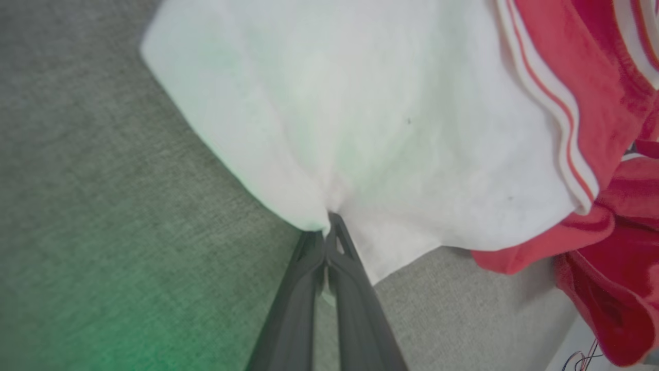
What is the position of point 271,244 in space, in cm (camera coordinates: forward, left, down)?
(8.2, 1.8, 2.1)

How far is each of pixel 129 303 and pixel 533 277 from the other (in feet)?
0.661

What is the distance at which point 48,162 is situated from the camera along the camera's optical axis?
56 millimetres

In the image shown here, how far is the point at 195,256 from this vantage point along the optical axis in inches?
2.78

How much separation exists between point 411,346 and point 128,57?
0.470ft

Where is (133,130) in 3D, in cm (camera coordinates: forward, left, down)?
(6.2, 4.9, -1.2)

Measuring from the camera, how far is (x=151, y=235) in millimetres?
66

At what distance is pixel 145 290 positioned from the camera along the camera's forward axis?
66 mm

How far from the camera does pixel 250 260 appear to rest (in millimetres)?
79

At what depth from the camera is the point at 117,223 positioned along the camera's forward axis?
0.204 ft

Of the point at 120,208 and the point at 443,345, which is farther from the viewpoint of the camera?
the point at 443,345

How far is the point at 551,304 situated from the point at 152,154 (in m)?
0.249

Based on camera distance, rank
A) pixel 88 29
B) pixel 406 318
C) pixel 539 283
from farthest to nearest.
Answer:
pixel 539 283 > pixel 406 318 > pixel 88 29

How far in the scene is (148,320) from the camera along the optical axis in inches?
2.64

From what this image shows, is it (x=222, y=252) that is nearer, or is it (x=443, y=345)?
(x=222, y=252)

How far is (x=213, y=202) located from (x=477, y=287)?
0.131 metres

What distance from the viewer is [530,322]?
0.158 m

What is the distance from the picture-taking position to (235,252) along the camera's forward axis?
7.6 cm

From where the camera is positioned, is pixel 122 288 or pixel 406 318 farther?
pixel 406 318

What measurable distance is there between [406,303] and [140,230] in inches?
3.97

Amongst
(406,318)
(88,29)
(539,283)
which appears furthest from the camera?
(539,283)

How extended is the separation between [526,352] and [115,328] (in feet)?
0.765

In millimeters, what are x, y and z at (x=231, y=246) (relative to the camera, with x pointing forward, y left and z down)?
(76, 29, 20)
